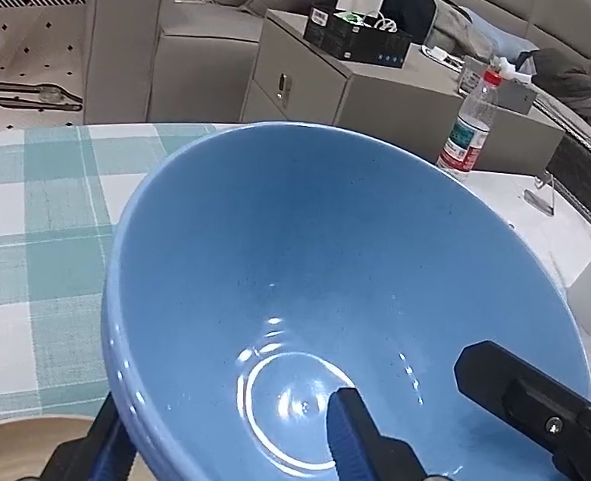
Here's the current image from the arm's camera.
[INFO] the spot at [111, 189] distance from viewpoint (m): 0.399
[INFO] the spot at [67, 337] depth estimate (m): 0.270
[INFO] the spot at [181, 278] compared to the spot at [302, 35], nearer: spot at [181, 278]
[INFO] the spot at [458, 309] vs the spot at [589, 454] nearer camera: spot at [589, 454]
[INFO] the spot at [279, 357] distance to camera (m): 0.187
[INFO] Distance (the spot at [111, 189], the spot at [181, 278]) (m): 0.288
